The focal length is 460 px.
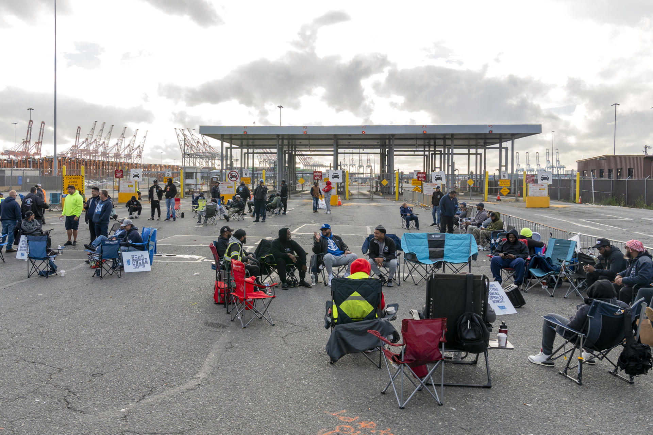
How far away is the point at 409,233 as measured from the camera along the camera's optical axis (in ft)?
30.4

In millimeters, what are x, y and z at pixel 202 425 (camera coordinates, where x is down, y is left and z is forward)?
(1682, 1002, 3734)

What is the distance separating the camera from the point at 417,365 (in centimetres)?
440

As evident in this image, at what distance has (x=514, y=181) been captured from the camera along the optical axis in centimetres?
5084

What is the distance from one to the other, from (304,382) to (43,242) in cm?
702

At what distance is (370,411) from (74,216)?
36.4ft

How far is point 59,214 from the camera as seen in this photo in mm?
22734

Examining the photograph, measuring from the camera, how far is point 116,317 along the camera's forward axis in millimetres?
6598

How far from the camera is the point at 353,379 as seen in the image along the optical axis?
4695 mm

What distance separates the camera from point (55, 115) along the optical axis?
28.8 m

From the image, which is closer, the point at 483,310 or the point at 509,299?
the point at 483,310

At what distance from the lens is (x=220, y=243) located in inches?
313

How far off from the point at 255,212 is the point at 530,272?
43.7 feet

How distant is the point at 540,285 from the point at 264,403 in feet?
21.6

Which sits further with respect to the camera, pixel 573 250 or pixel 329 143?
pixel 329 143

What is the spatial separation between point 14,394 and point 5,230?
30.0 feet

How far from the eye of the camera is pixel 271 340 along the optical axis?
228 inches

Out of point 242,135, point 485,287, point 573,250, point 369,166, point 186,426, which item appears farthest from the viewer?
point 369,166

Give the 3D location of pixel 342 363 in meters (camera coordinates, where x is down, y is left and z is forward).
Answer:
(1.61, -0.18, 5.10)

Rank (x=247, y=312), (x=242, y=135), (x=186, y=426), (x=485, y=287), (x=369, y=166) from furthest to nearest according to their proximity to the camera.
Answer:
(x=369, y=166) → (x=242, y=135) → (x=247, y=312) → (x=485, y=287) → (x=186, y=426)

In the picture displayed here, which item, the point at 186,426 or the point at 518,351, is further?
the point at 518,351

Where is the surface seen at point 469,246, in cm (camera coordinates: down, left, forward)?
(58, -289, 935)

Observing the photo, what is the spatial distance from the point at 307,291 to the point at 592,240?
7.34 m
